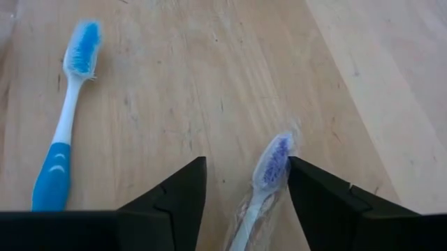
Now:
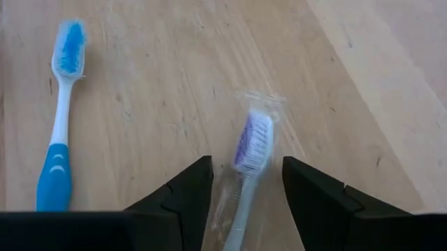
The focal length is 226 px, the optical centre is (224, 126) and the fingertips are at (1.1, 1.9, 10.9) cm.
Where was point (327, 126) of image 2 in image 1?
[329, 151]
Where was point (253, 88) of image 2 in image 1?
[260, 106]
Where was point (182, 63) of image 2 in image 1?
[193, 73]
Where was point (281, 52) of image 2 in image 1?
[290, 74]
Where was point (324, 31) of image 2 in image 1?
[333, 58]
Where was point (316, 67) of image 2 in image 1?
[323, 92]
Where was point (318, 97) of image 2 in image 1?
[322, 122]
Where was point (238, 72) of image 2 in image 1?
[247, 89]
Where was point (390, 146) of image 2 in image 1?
[388, 175]
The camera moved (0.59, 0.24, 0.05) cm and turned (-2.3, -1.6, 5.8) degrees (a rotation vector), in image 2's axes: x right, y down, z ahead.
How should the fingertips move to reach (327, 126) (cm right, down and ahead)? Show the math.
Match in image 1: (329, 151)
Lens distortion: small
Without the rotation = (329, 151) rotated by (2.3, 1.6, -5.8) degrees = (338, 131)
Shift in x = 338 - 327 = 11 px
Pixels from centre = 338 - 224 = 114 px
Depth = (focal length * move right - pixels from centre * move ahead) / shift = (226 * 0.59 - 114 * 0.05) / 11 = (133.34 - 5.7) / 11 = 127.64 / 11 = 11.6 cm
Right of the camera = (x - centre x) * depth / focal length = (327 - 224) * 11.6 / 226 = 5.3 cm
Down from the camera = (y - centre y) * depth / focal length = (126 - 126) * 11.6 / 226 = 0.0 cm
Offset = (right, down, depth) - fingertips = (5.3, 0.0, 11.6) - (1.1, 1.9, 10.9) = (4.2, -1.9, 0.7) cm
Is that point where the fingertips would close? maybe
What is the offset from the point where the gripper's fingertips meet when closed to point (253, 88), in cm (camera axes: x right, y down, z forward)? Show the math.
Match in image 1: (260, 106)
Lens distortion: small
Without the rotation = (260, 106) rotated by (2.3, 1.6, -5.8) degrees = (264, 93)
Shift in x = 264 - 253 = 11 px
Pixels from centre = 264 - 224 = 40 px
Depth = (focal length * move right - pixels from centre * move ahead) / shift = (226 * 0.59 - 40 * 0.05) / 11 = (133.34 - 2) / 11 = 131.34 / 11 = 11.9 cm
Right of the camera = (x - centre x) * depth / focal length = (253 - 224) * 11.9 / 226 = 1.5 cm
Down from the camera = (y - centre y) * depth / focal length = (88 - 126) * 11.9 / 226 = -2.0 cm
Offset = (right, down, depth) - fingertips = (1.5, -2.0, 11.9) - (1.1, 1.9, 10.9) = (0.4, -3.9, 1.0) cm
Is that point where the fingertips would close? no
